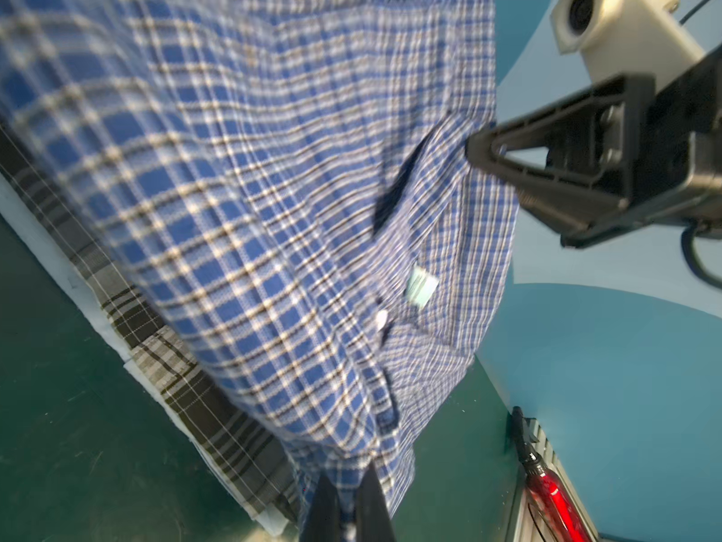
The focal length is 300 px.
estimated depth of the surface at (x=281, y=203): 9.5 cm
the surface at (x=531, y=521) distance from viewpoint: 43.3 cm
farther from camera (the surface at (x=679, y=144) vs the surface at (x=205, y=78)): the surface at (x=679, y=144)
